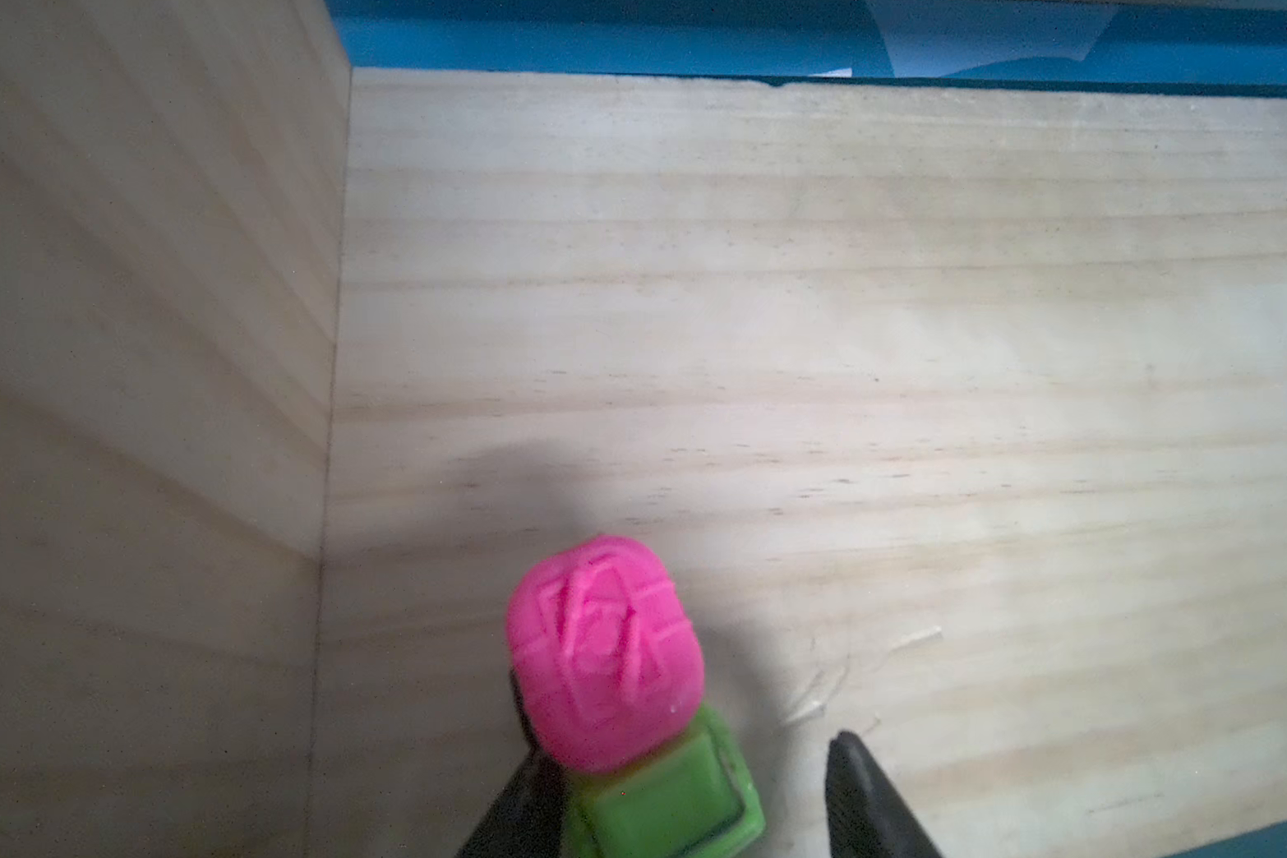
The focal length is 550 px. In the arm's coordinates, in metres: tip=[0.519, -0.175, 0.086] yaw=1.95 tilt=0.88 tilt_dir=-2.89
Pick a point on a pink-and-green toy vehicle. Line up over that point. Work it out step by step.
Pink-and-green toy vehicle: pixel (606, 652)
Going straight down, the gripper lands at: (688, 765)
Offset right in the image ≈ -0.015 m
Offset up in the image ≈ 0.016 m
Image right, in the arm's axes = (cos(yaw), sin(yaw)) = (cos(1.95), sin(1.95)) = (-0.370, 0.929)
Image up, in the arm's axes = (-sin(yaw), cos(yaw)) = (-0.929, -0.370)
Move = offset right · image right + offset up · image up = -0.015 · (-0.370, 0.929) + 0.016 · (-0.929, -0.370) = (-0.009, -0.020) m
New position = tip + move = (0.519, -0.175) + (-0.009, -0.020) = (0.510, -0.195) m
Length of the move = √((-0.009)² + (-0.020)²) = 0.022 m
Lined up already (within 0.02 m)? 0.022 ≥ 0.02, so no
